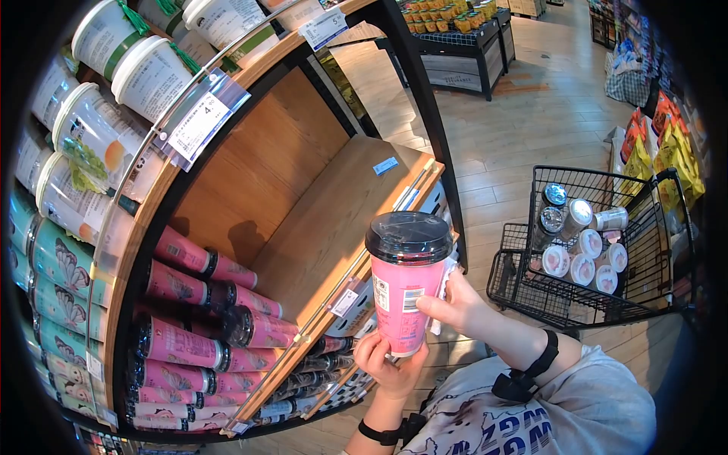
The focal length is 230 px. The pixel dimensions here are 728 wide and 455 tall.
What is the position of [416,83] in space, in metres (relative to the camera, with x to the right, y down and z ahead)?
(0.094, -0.272, 0.361)

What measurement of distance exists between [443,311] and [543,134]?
250.7 centimetres

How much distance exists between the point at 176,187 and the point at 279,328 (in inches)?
13.65

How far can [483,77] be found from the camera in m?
1.94

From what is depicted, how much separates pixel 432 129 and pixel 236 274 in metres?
0.63

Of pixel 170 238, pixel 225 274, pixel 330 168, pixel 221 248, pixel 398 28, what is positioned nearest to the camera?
pixel 398 28

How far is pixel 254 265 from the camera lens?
696 mm

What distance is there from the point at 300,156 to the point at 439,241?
57.9cm

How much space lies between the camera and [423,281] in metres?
0.22

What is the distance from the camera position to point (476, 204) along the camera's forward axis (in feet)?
5.47

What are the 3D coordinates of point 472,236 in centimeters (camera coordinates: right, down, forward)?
(76.9, 3.6, 156.7)

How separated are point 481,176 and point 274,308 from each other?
72.69 inches

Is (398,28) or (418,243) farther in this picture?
(398,28)

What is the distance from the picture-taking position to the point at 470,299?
23.1 centimetres

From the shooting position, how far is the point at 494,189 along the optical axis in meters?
1.66

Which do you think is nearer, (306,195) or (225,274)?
(225,274)

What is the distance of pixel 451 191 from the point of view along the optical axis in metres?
0.68

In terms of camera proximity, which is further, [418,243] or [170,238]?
[170,238]

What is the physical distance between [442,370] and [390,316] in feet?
4.37

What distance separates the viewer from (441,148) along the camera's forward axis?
51.5cm

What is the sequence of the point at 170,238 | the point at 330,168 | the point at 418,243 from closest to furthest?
the point at 418,243, the point at 170,238, the point at 330,168

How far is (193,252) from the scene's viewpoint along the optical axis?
0.47m

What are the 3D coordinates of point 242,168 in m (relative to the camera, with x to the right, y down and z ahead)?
(-0.334, -0.172, 0.556)
